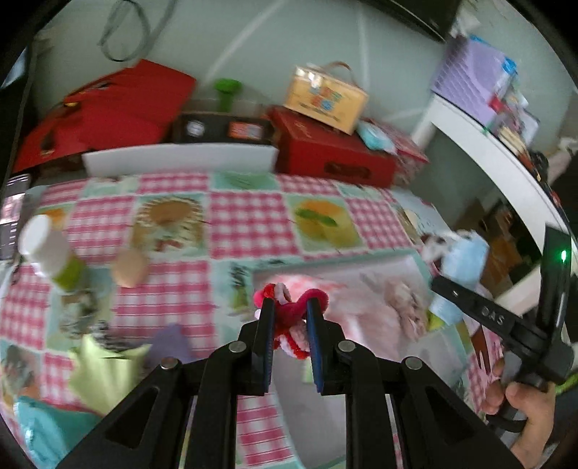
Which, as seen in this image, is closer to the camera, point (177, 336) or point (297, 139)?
point (177, 336)

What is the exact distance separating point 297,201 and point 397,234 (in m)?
0.204

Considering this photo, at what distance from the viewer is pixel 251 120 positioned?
1.166 feet

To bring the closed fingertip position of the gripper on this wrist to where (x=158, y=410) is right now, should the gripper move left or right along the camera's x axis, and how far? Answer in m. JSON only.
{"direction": "left", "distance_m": 0.037}

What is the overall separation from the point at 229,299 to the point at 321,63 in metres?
0.662

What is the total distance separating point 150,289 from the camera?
0.214 metres

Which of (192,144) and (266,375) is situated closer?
(266,375)

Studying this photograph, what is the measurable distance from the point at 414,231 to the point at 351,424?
1.489ft

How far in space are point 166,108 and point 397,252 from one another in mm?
481

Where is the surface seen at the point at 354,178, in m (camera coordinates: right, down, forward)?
(0.170, -0.177, 0.526)

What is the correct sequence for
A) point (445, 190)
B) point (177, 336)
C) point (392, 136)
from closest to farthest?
point (177, 336) < point (392, 136) < point (445, 190)

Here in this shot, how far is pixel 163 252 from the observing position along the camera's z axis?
244mm

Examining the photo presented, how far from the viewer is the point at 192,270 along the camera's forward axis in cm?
24.4

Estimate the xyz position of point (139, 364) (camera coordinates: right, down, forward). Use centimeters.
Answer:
(-12.7, 9.9, 13.9)

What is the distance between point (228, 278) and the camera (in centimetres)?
25.0

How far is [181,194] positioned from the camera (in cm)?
29.9

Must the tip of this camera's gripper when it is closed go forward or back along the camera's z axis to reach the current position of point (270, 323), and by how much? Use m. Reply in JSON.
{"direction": "back", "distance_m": 0.038}

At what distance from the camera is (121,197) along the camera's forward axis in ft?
0.868

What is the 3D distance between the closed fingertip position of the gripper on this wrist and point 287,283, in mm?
94

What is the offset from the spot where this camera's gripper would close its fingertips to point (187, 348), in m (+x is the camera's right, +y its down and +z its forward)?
(-0.097, 0.063, 0.053)

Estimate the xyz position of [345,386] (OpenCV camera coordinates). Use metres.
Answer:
(0.020, 0.048, 0.065)

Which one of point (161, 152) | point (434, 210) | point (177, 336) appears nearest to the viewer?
point (177, 336)

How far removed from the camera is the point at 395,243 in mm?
372

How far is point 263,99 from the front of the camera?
0.549 meters

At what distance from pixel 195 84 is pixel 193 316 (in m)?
0.603

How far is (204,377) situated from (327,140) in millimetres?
522

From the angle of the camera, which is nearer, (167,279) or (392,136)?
(167,279)
